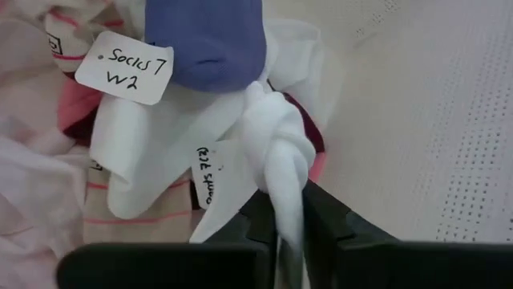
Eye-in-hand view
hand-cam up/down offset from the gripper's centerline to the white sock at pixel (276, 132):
0.029 m up
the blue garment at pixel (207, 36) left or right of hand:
left
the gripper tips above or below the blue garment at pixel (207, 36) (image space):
below
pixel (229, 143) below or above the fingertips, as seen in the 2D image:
above
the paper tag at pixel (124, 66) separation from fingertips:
0.092 m
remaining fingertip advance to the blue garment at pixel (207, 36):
0.053 m
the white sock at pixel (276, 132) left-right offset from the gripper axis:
0.005 m to the left
